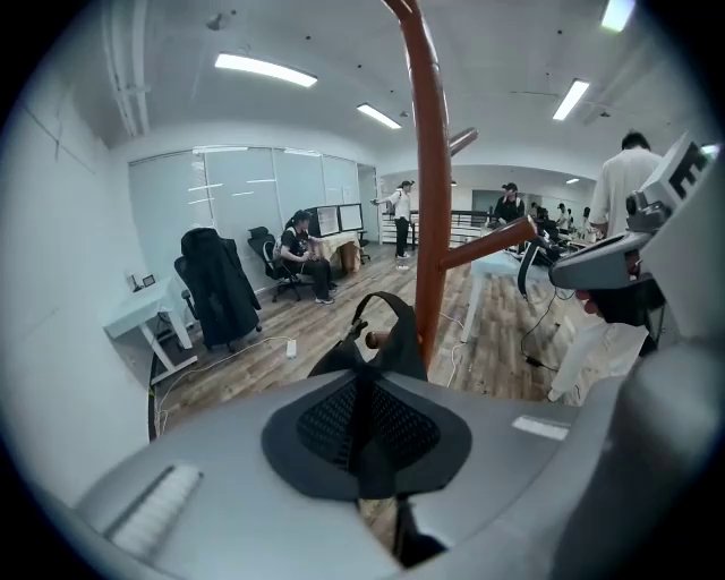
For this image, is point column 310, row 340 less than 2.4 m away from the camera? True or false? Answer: True.
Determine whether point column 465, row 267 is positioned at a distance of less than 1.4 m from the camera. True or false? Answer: False.
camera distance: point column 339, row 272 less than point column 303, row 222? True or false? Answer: False.
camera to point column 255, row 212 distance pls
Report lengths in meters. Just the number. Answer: 2.28
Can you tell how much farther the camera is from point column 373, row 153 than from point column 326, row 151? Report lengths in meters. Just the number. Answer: 1.14
